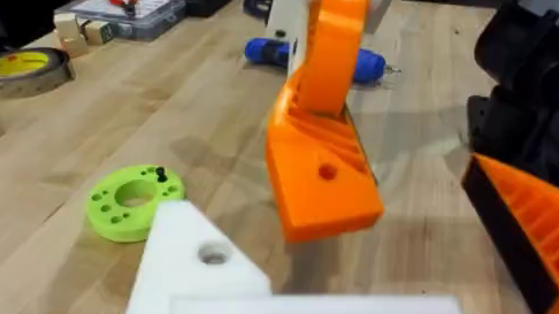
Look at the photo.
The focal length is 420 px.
Of point column 17, row 263 and point column 242, row 97, the lower depth value goes to point column 17, row 263.
For point column 102, row 10 versus point column 330, row 185, the deeper object is point column 102, row 10.
The range from the camera to point column 299, row 77 is 19.0cm.
Straight-line distance, point column 17, row 263 to point column 330, row 185: 30.8cm.
Point column 129, row 67 and point column 44, row 230 differ in depth, and the closer of them is point column 44, row 230.
